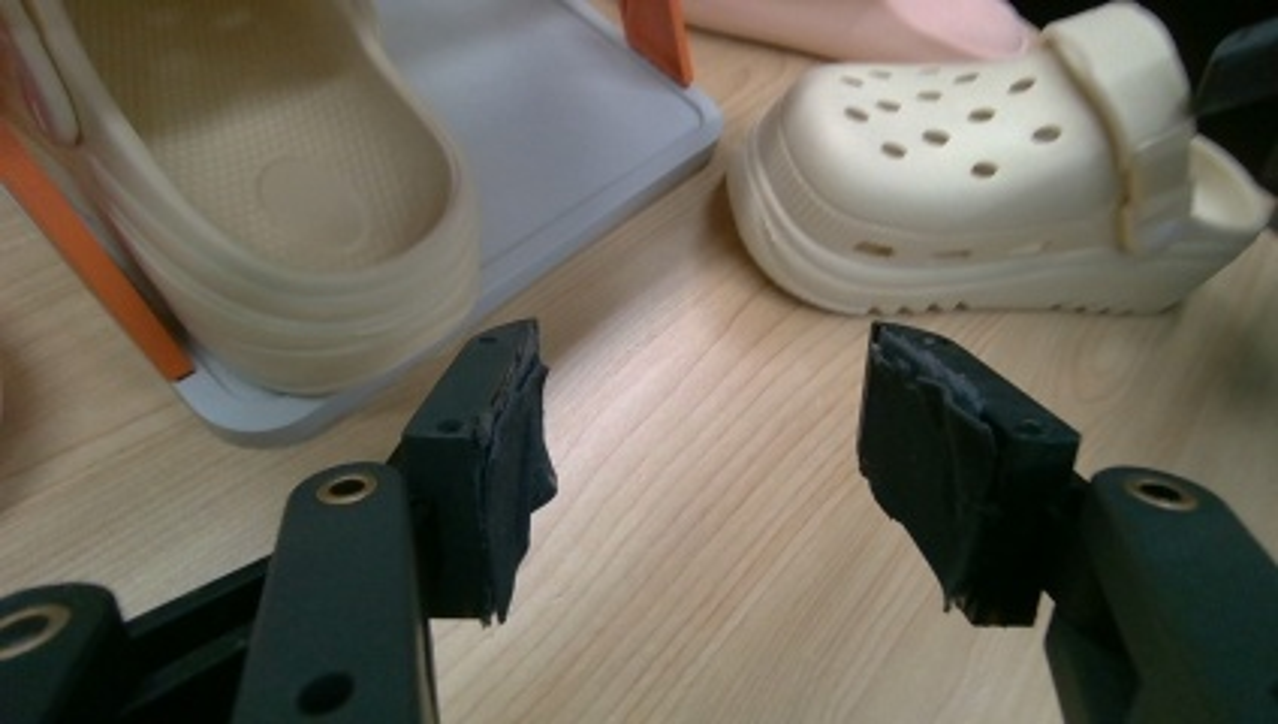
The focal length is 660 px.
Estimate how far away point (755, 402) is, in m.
0.24
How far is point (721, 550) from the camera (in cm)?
21.0
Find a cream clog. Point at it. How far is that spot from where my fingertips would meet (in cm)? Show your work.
Where the fingertips would meet: at (695, 405), depth ~ 11.4 cm
Cream clog: at (1014, 185), depth ~ 23.6 cm
Forward = object depth - fingertip depth = 23.6 - 11.4 = 12.2 cm
Right of the fingertips ~ 12.6 cm
Down from the fingertips ~ -7.2 cm
Straight-line distance = sqrt(forward**2 + right**2 + down**2) = sqrt(12.2**2 + 12.6**2 + (-7.2)**2) = 19.0 cm
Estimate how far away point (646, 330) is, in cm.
24.5
